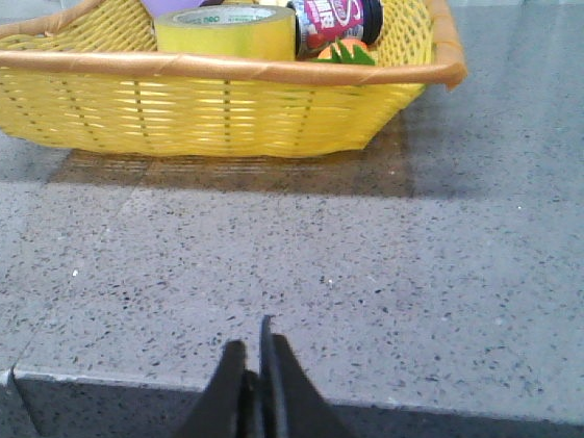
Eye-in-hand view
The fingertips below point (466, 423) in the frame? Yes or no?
no
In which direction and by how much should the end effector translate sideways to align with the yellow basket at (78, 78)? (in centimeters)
left by 9.1 centimeters
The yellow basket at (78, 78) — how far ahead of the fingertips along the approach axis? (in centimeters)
17.7 centimeters
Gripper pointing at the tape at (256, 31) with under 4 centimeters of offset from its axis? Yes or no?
no
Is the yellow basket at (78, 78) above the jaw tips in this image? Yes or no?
yes
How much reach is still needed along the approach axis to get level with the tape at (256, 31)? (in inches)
11.8 inches
